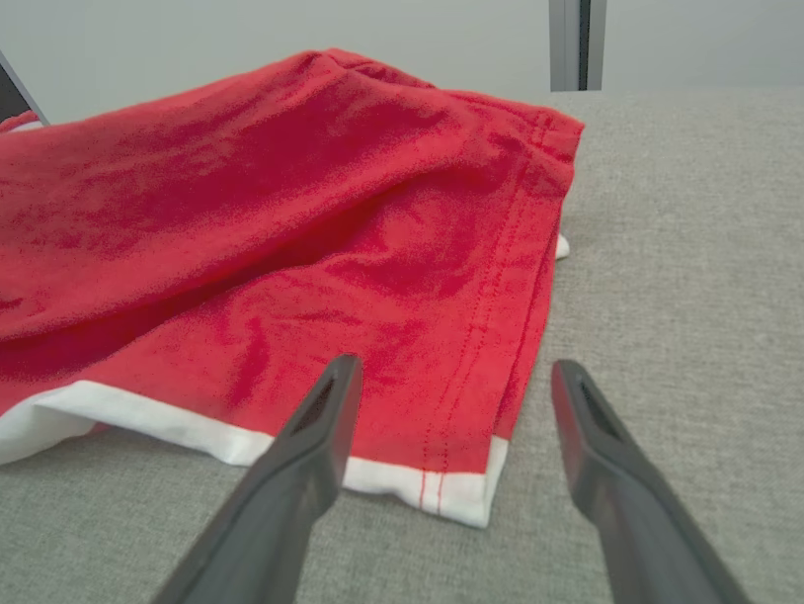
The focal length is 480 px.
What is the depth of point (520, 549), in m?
0.12
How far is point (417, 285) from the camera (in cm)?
16.2
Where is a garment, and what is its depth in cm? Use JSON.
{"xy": [136, 262], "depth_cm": 15.9}
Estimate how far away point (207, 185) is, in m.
0.15
